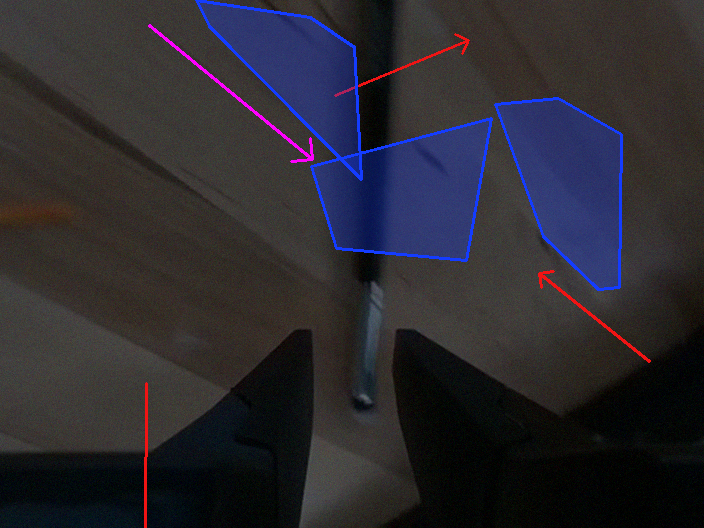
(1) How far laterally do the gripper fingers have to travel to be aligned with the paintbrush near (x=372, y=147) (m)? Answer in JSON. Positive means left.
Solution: {"left_m": -0.001}
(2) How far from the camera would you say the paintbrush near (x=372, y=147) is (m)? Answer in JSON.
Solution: {"estimate_m": 0.097}
